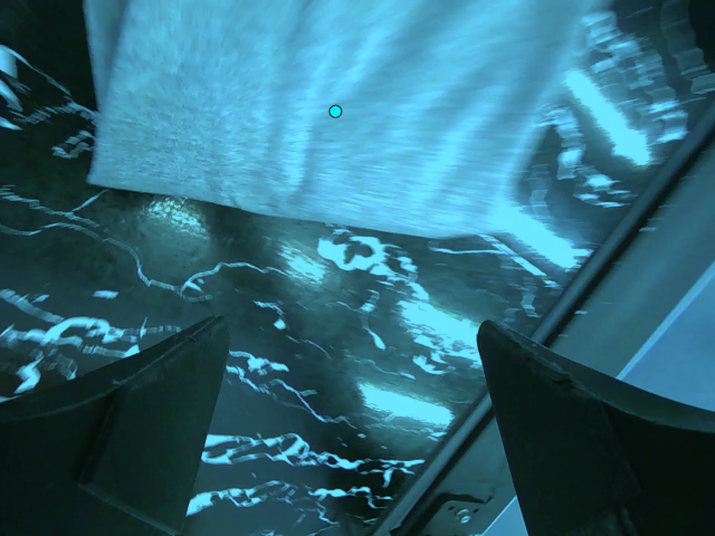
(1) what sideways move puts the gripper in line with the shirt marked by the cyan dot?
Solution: 1.0 centimeters left
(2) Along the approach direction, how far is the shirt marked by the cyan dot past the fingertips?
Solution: 10.4 centimeters
